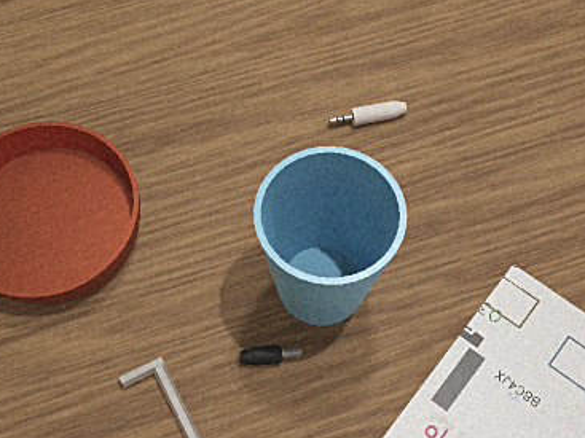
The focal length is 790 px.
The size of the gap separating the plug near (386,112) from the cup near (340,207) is 7.4 centimeters.
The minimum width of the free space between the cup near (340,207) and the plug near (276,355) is 1.5 centimeters.
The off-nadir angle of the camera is 26°.
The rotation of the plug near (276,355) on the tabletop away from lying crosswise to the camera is 6°.
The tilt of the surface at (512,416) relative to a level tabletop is 0°.
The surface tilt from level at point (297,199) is 83°.
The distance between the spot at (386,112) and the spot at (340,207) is 9.2 centimeters.
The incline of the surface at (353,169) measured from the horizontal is 83°.
